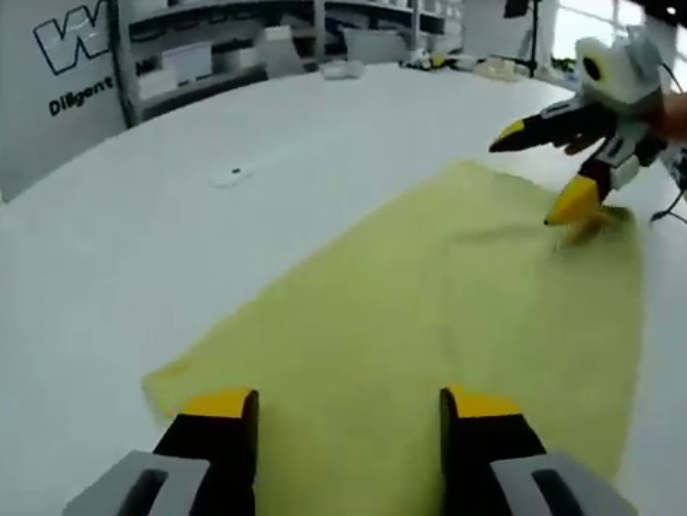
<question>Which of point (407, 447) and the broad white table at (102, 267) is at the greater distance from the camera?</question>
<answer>The broad white table at (102, 267)</answer>
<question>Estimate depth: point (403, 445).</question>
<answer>11.6cm</answer>
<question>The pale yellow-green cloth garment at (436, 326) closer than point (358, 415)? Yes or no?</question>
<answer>No</answer>
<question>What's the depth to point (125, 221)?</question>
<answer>27.1cm</answer>
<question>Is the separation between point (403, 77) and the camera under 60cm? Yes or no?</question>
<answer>No</answer>
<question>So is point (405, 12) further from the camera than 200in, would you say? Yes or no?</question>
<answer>No</answer>
